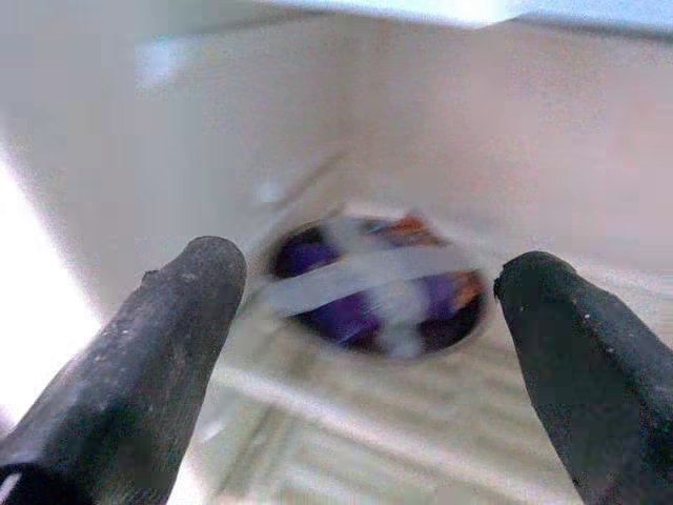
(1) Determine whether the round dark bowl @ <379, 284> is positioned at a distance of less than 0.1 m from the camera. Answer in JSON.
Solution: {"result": false}
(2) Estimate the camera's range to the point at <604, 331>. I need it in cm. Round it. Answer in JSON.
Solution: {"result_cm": 7}
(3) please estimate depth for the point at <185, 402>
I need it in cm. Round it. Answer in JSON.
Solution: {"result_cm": 7}
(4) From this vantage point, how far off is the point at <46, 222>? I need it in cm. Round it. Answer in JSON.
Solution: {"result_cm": 15}
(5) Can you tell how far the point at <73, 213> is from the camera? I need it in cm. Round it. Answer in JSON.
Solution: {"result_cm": 16}
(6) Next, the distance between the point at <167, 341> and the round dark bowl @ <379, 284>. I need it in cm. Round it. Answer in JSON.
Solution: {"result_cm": 22}
